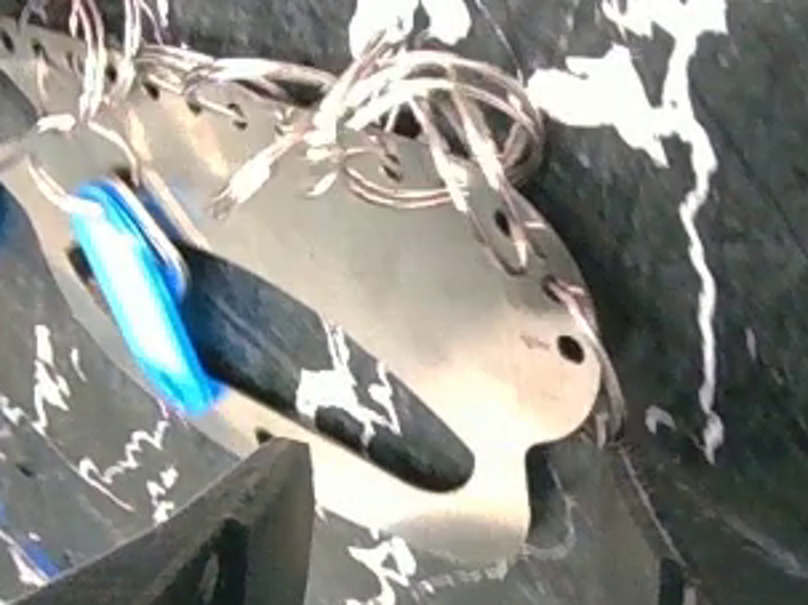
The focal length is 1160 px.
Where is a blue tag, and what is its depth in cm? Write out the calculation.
Position in the image: (142, 289)
Opposite edges: (91, 185), (204, 412)
Apparent span = √((204 - 91)² + (412 - 185)²) = 254 px
Physical span ≈ 4.6 cm
Depth = focal length · physical span / apparent span = 1160 · 4.6 / 254 = 21.0 cm
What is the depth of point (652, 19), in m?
0.121
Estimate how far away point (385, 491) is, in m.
0.195
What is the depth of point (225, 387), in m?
0.211
